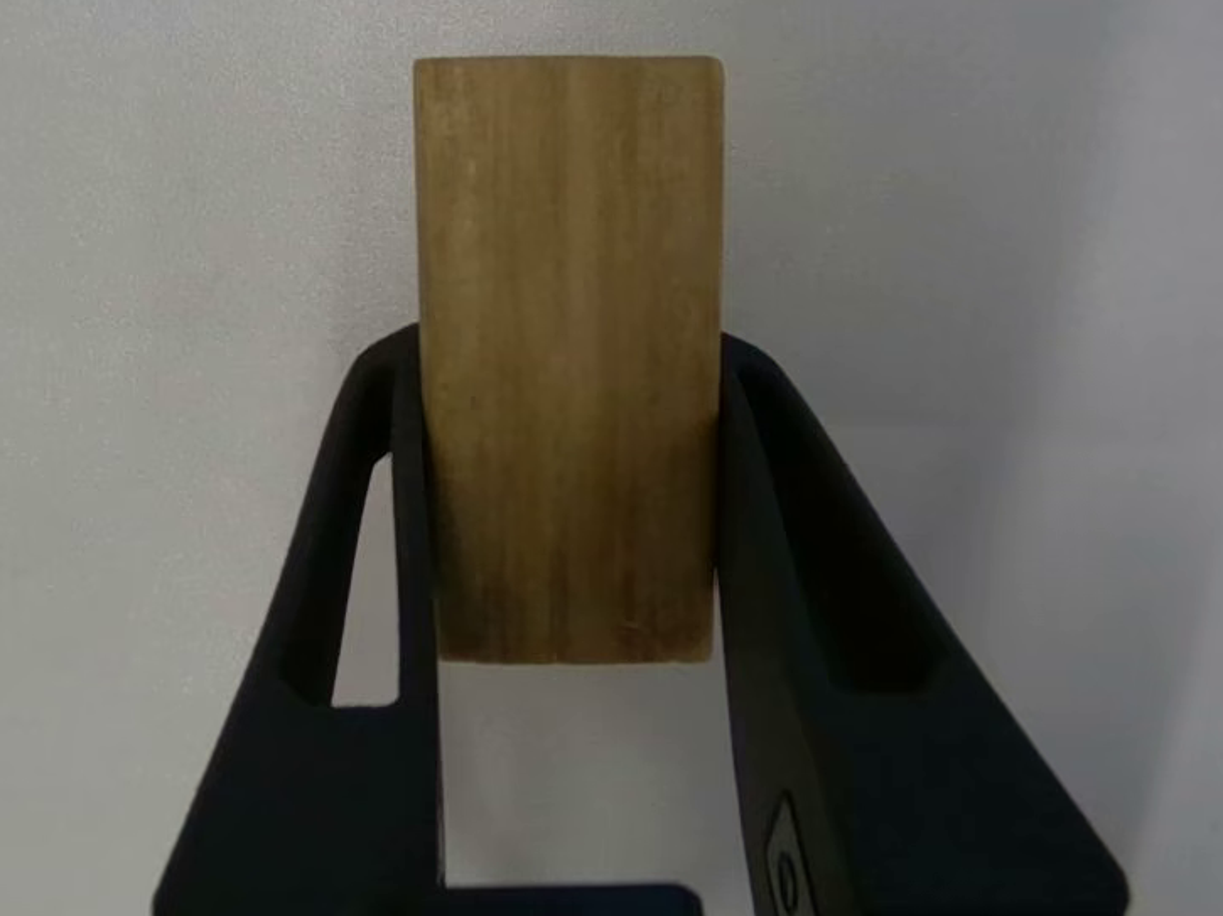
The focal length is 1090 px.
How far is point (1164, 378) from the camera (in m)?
0.123
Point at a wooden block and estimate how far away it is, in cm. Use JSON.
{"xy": [569, 145], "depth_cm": 9.8}
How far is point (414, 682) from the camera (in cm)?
7.8
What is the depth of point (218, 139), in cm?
12.5
